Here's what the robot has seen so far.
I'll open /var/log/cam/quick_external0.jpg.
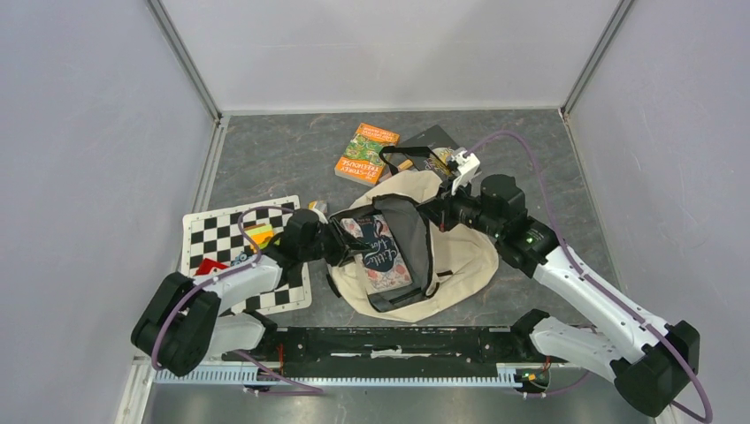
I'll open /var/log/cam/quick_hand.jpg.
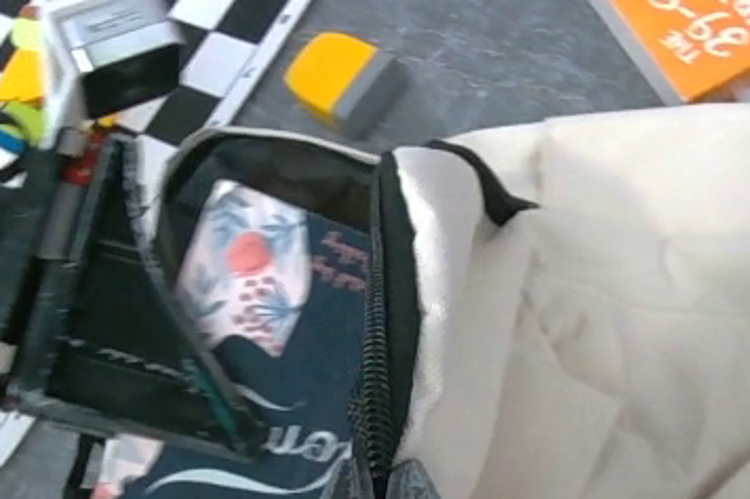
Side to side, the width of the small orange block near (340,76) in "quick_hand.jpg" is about 5.6 centimetres.
